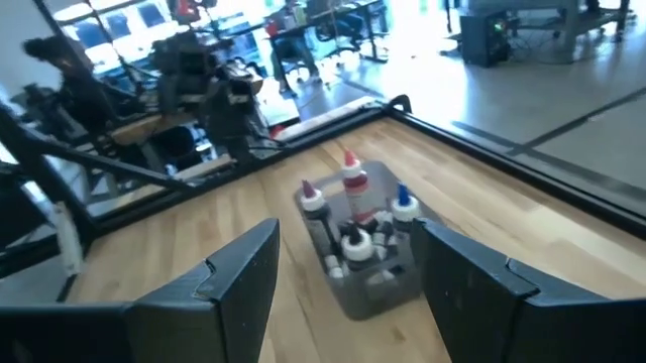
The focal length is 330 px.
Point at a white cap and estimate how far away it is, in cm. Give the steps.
Position in the image: (359, 251)
Opposite edges: (345, 253), (370, 241)
Size in pixels = sqrt((370 - 345)^2 + (253 - 241)^2) = 28 px
True size ≈ 2.8 cm
Depth = focal length * true size / size in pixels = 330 * 2.8 / 28 = 33.0 cm
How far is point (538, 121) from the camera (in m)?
2.257
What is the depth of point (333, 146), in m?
0.763
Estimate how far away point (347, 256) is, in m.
0.327
